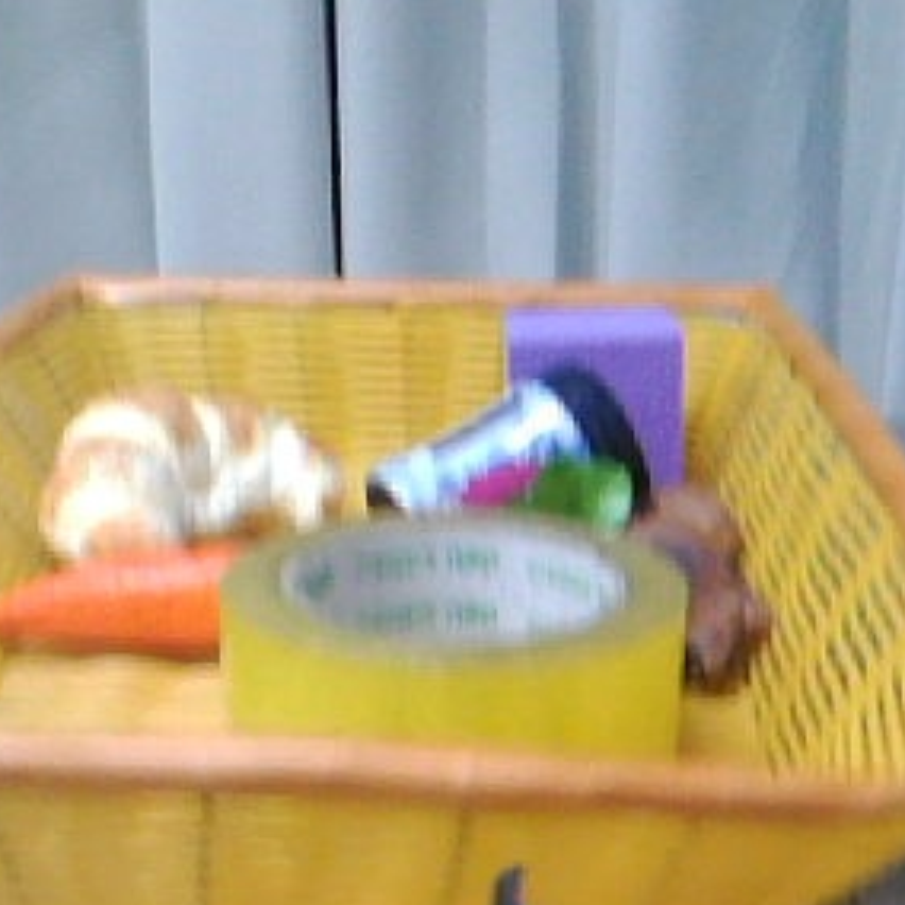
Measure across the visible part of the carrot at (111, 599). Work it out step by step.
Physical span ~ 2.6 cm
Edge pixels: (111, 556), (111, 648)
Span in the image = 648 - 556 = 92 px
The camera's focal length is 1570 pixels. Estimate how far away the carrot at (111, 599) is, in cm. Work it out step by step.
Depth = focal length * physical span / span in the image = 1570 * 2.6 / 92 = 44.4 cm
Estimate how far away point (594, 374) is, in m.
0.532
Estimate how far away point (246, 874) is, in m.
0.293
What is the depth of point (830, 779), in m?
0.271
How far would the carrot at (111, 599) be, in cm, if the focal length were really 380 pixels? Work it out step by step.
Depth = focal length * physical span / span in the image = 380 * 2.6 / 92 = 10.7 cm
